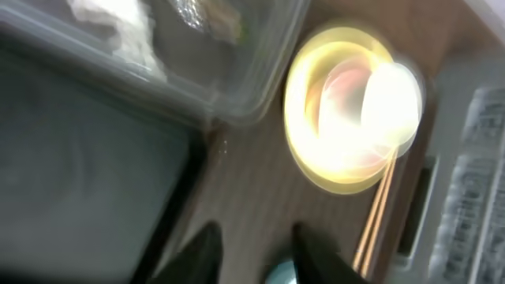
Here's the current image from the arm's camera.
**Is moving up or moving down in the wrist cam view what aims the gripper at the white tissue @ (134,27)?**
Up.

**Camera view: the snack wrapper @ (207,11) left or right of the gripper?**
Hmm, left.

**Report the distance the snack wrapper @ (207,11) lies ahead of the fingertips along the gripper's heading. Use metres.**
0.211 m along the approach axis.

**Up or down, going by the wrist camera, to point the end effector at the snack wrapper @ (207,11)?**
That's a move up.

**Which way should I jog the tool to line it up with the white tissue @ (134,27), left or right?**
For the white tissue @ (134,27), it's left.

